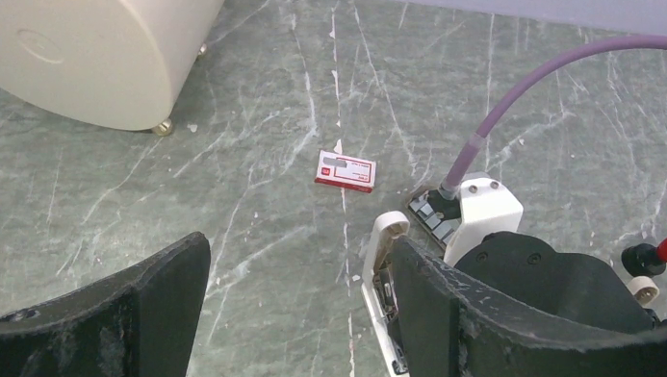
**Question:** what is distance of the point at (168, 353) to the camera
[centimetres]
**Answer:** 10.7 centimetres

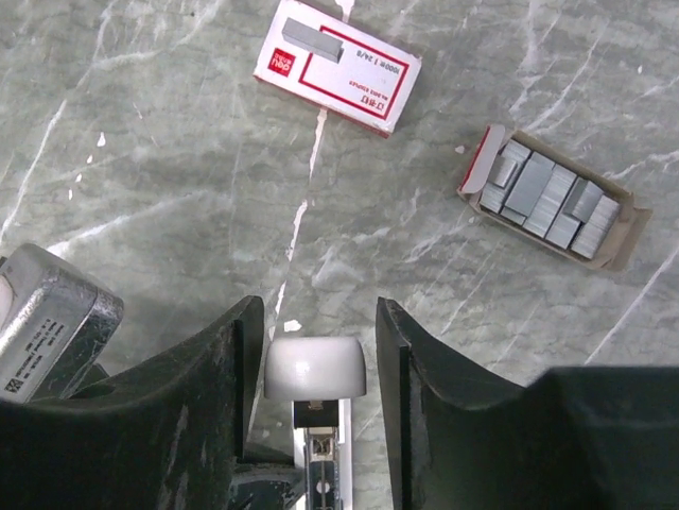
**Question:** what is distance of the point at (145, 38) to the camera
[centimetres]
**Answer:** 21.3 centimetres

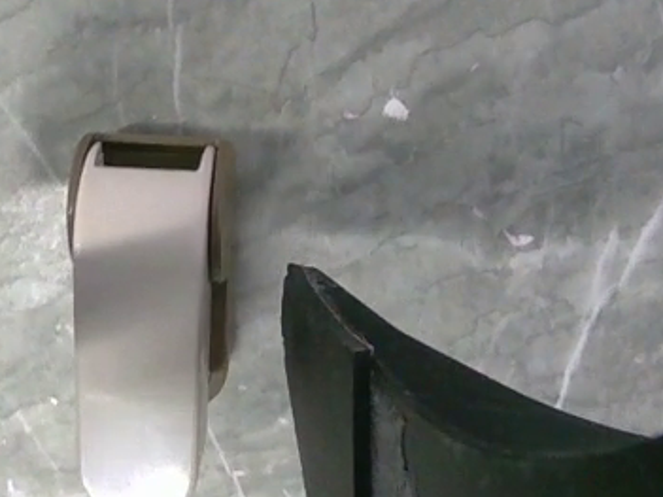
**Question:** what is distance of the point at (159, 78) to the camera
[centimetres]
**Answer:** 15.0 centimetres

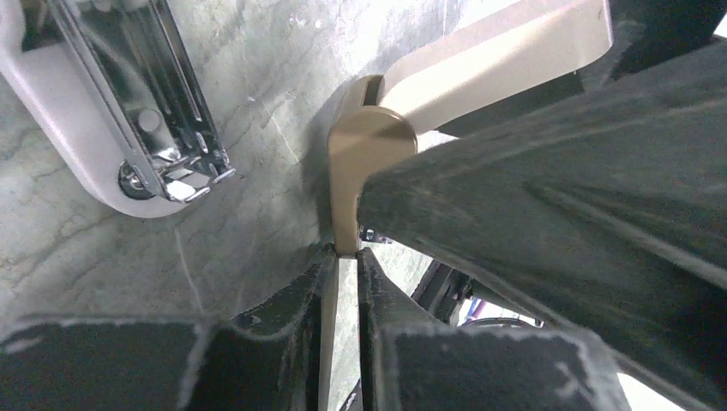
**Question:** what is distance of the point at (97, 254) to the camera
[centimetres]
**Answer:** 8.0 centimetres

